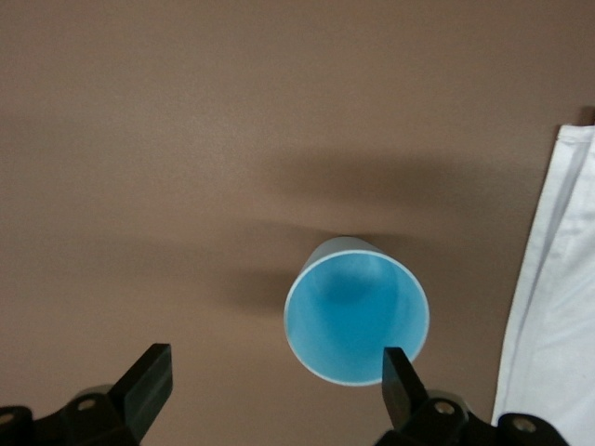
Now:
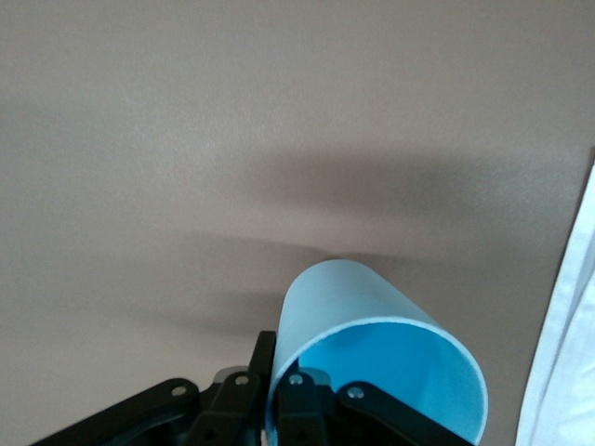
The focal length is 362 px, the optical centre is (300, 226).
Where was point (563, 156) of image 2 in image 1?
[533, 134]
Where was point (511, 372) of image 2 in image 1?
[495, 311]
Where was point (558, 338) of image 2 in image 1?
[532, 282]
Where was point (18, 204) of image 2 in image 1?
[100, 180]
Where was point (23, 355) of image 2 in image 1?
[102, 302]
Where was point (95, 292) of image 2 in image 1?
[159, 249]
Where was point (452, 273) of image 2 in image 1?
[445, 230]
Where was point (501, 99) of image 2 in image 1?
[482, 90]
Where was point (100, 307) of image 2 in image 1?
[164, 262]
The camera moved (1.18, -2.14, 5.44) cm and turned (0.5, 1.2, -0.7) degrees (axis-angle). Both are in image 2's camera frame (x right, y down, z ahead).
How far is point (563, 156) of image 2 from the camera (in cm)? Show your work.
Same point in image 1: (533, 134)
Lens distortion: small
With the camera's turn undone = (533, 134) rotated by (-0.5, -1.2, 0.7) degrees = (523, 141)
Shift in x = 523 - 563 = -40 px
Pixels from centre = 523 - 300 = 223 px
Depth = (focal length · move right - pixels from centre · move ahead) / shift = (362 · 1.18 - 223 · 5.44) / (-40) = (427.16 - 1213.12) / (-40) = -785.96 / (-40) = 19.6 cm
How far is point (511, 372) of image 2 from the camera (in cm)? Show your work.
Same point in image 1: (495, 311)
Lens distortion: small
With the camera's turn undone = (495, 311) rotated by (-0.5, -1.2, 0.7) degrees = (485, 316)
Shift in y = 316 - 372 = -56 px
Pixels from centre = 316 - 226 = 90 px
Depth = (focal length · move down - pixels from centre · move ahead) / shift = (362 · (-2.14) - 90 · 5.44) / (-56) = (-774.68 - 489.6) / (-56) = -1264.28 / (-56) = 22.6 cm
